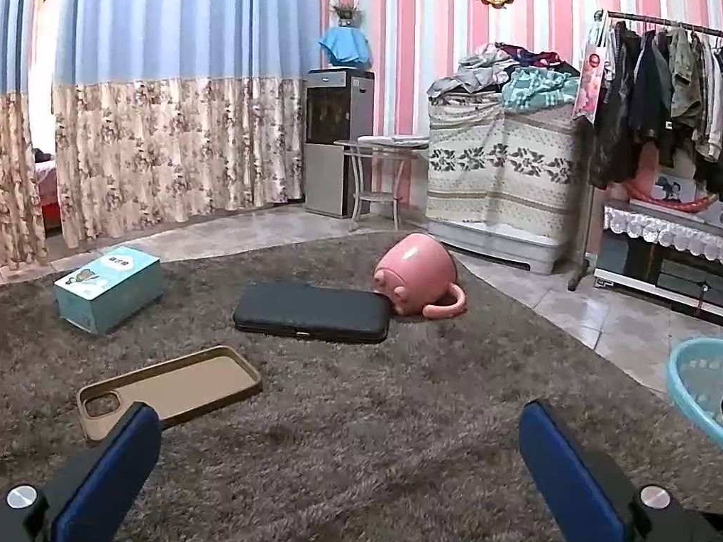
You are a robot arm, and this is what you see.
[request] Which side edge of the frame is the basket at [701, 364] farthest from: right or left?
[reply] Left.
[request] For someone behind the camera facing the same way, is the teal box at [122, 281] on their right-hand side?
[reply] No.
